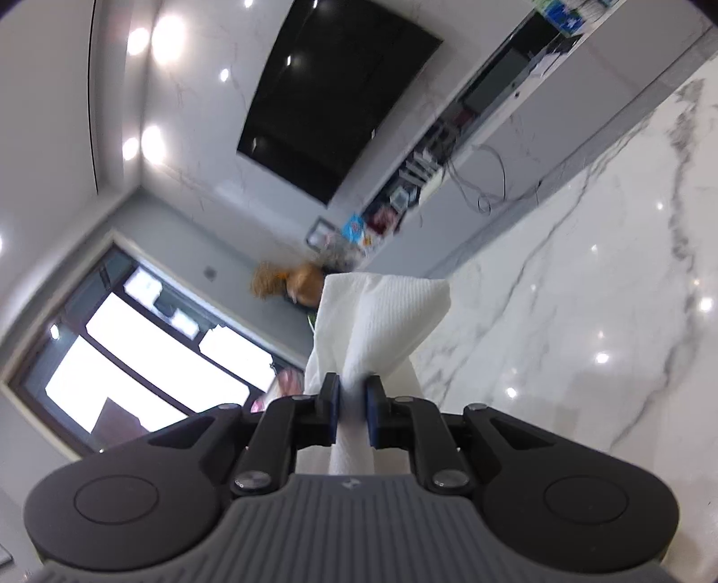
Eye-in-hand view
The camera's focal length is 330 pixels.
[INFO] 3D dist the white paper towel at (377, 323) to the spot at pixel (393, 236): 1.6 m
[INFO] sensor-to-spot at pixel (496, 132) distance: 1.1 m
[INFO] the spot at pixel (505, 212) to the spot at pixel (496, 132) dist: 0.4 m
[INFO] viewer distance to the spot at pixel (267, 291): 2.6 m
[INFO] estimated depth of the spot at pixel (196, 127): 1.9 m
